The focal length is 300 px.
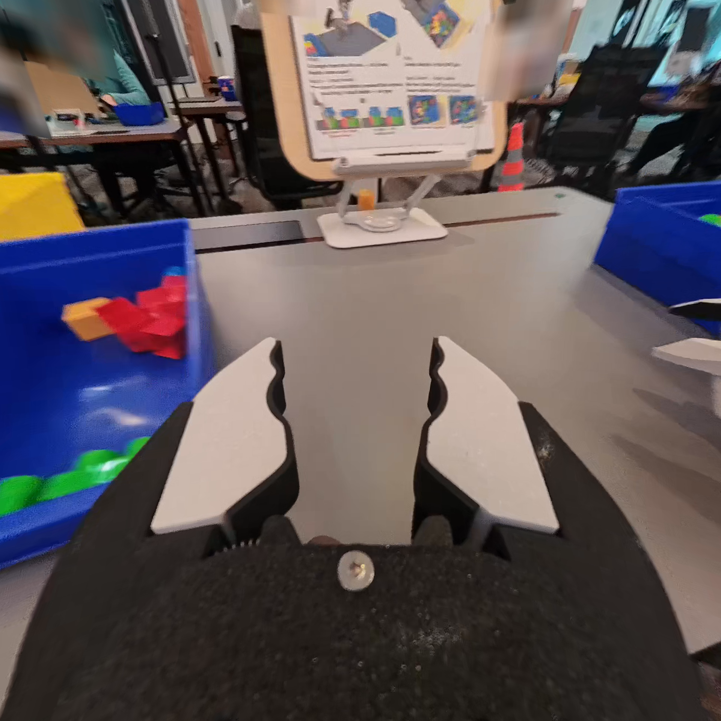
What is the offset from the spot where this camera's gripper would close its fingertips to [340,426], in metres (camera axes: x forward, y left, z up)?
(0.125, 0.017, -0.068)

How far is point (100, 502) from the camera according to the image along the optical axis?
63mm

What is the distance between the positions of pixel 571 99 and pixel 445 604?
3.139 metres

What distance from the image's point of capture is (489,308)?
395mm

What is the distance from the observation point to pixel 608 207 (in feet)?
2.201

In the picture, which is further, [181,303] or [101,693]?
[181,303]

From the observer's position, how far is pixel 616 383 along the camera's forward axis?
30.1 centimetres

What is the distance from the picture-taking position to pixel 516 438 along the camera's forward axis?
7.8cm

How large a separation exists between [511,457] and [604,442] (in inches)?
9.93

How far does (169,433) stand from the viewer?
0.258 feet

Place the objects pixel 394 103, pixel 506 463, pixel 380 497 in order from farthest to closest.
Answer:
pixel 394 103
pixel 380 497
pixel 506 463

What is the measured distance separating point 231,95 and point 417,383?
261.4cm

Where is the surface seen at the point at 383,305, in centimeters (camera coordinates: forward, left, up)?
(40.0, -3.1, 7.3)

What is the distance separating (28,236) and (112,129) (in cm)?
218.1

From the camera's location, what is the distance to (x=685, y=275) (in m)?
0.364

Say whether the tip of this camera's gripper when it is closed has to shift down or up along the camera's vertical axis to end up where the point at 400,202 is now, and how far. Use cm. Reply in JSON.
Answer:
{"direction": "up", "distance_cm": 35.4}

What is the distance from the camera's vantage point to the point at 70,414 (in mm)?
275

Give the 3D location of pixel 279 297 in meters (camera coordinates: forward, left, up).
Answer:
(0.415, 0.111, 0.086)

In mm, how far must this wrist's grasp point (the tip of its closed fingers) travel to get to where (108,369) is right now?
315

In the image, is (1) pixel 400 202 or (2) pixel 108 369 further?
(1) pixel 400 202

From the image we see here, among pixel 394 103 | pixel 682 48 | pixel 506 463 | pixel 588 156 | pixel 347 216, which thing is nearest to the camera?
pixel 506 463

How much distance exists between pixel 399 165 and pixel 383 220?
157 millimetres

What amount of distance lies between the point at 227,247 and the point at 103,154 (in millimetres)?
2183

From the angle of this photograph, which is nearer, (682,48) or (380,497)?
(380,497)

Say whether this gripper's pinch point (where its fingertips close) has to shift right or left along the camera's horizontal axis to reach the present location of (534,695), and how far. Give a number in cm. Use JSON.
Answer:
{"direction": "right", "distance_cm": 2.3}

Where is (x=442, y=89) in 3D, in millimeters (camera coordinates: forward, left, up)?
(432, -118, 388)

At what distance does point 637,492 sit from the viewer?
225mm
